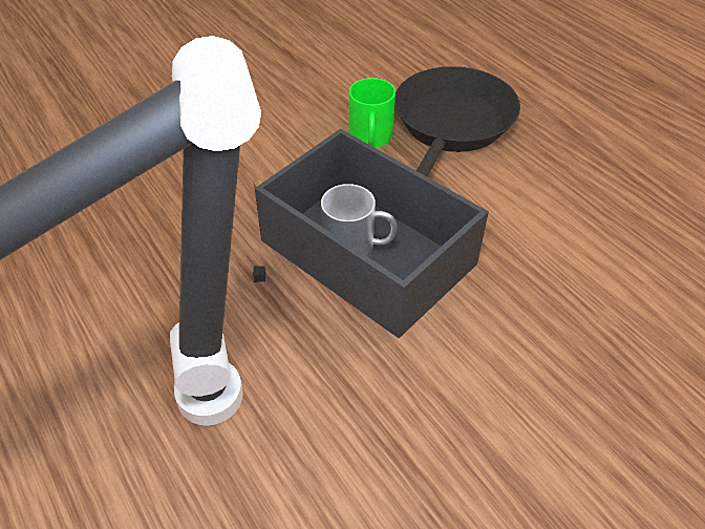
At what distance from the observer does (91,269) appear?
3.766 ft

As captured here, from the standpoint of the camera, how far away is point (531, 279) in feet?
3.755

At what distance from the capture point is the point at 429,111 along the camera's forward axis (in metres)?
1.427

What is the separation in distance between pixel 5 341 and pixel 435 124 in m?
0.869

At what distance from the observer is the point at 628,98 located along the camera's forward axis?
1.465 meters

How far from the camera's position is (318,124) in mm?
1405

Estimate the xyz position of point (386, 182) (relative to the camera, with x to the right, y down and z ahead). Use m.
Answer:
(0.056, -0.137, 1.187)

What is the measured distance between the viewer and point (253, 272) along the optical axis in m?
1.123

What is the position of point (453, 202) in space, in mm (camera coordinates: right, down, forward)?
(155, -96, 1102)

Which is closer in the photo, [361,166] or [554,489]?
[554,489]

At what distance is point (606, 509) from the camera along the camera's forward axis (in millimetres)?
899

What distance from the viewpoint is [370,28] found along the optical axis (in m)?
1.641

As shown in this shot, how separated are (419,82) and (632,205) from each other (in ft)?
1.567

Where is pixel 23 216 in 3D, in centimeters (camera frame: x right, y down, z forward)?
(-27.8, -4.0, 58.2)

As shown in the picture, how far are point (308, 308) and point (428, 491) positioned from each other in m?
0.336

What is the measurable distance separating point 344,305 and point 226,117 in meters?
0.540

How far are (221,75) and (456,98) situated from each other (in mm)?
940

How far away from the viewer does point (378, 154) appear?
1161mm

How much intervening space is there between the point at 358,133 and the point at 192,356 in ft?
2.064
